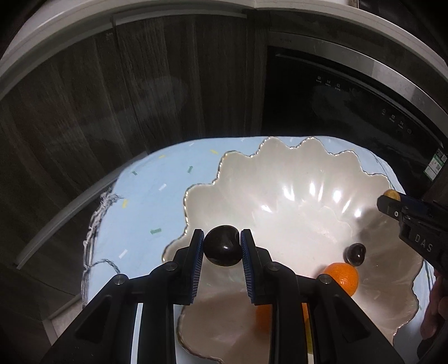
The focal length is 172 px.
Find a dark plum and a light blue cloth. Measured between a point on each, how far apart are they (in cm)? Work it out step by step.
Dark plum: pixel (222, 249), depth ≈ 10.4 cm
Light blue cloth: pixel (156, 196), depth ≈ 23.7 cm
Gap across the image ≈ 9.9 cm
Depth gap = 23.7 - 10.4 = 13.3 cm
Total distance = √(gap across the image² + depth gap²) = √(9.9² + 13.3²) = 16.6 cm
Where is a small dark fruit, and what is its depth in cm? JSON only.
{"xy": [356, 253], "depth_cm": 14.0}
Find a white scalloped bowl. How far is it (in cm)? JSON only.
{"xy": [294, 168], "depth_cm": 20.8}
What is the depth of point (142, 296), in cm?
6.2
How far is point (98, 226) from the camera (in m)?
0.198
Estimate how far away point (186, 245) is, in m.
0.138
